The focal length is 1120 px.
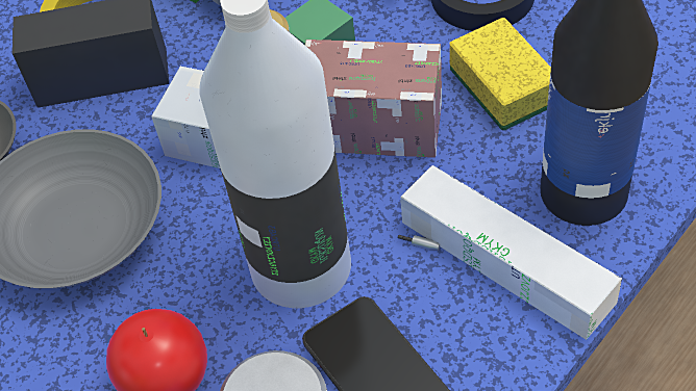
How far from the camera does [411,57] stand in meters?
0.99

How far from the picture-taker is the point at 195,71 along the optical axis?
3.401 feet

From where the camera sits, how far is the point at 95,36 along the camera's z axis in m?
1.05

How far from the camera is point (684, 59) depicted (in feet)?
3.51

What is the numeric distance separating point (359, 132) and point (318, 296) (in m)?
0.17

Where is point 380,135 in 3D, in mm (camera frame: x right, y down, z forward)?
(29, -54, 1009)

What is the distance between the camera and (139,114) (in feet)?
3.57

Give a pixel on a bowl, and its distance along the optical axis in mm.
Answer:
[64, 209], 1020 mm

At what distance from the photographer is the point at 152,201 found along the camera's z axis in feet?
3.25

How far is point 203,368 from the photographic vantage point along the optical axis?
0.87m

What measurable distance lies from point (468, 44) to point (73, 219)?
40.0cm

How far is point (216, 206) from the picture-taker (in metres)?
1.01

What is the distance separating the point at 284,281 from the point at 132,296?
0.15 m

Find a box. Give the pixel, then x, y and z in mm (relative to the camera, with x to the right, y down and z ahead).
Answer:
(382, 96), at (30, -86, 970)

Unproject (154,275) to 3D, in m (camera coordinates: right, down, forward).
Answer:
(-0.169, 0.070, 0.973)

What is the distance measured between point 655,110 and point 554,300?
247mm

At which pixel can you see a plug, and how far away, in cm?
(421, 242), 96.0 cm
